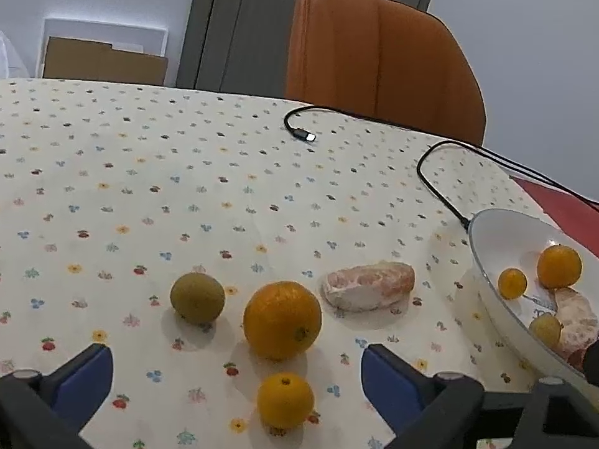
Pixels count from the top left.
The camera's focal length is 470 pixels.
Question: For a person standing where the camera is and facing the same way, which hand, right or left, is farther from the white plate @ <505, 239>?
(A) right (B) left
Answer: (B)

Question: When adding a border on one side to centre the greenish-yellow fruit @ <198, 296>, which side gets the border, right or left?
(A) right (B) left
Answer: (B)

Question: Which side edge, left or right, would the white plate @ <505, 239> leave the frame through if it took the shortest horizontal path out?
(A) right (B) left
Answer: (A)

